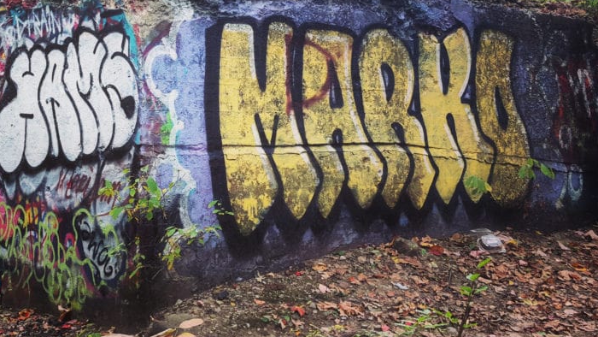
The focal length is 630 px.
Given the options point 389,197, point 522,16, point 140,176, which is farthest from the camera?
point 522,16

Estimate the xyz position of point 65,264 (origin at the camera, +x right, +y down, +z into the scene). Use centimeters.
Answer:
(-173, 71, 454)

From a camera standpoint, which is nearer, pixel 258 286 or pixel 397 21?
pixel 258 286

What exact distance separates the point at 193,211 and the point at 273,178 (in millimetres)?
797

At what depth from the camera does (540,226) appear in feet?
24.2

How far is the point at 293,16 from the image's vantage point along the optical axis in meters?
5.22

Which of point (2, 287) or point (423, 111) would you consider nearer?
point (2, 287)

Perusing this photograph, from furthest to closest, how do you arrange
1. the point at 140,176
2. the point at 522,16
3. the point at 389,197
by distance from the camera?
the point at 522,16
the point at 389,197
the point at 140,176

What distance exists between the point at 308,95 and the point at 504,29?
292 centimetres

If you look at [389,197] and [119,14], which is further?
[389,197]

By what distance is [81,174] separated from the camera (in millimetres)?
4503

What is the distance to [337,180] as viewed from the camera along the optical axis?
5.45 metres

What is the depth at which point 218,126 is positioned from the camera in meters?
4.67

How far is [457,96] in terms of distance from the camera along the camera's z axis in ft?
22.0

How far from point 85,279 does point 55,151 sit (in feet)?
3.35

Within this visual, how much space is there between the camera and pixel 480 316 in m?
5.10

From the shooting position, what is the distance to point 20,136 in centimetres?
492

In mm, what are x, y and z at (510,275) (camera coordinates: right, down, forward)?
(1830, 926, 5955)

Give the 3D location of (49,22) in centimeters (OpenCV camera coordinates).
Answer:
(-198, -116, 472)

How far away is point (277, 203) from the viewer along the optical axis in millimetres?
5005

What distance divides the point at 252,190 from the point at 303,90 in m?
1.04

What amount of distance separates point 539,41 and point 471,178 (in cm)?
196

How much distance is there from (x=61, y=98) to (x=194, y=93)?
3.60 ft
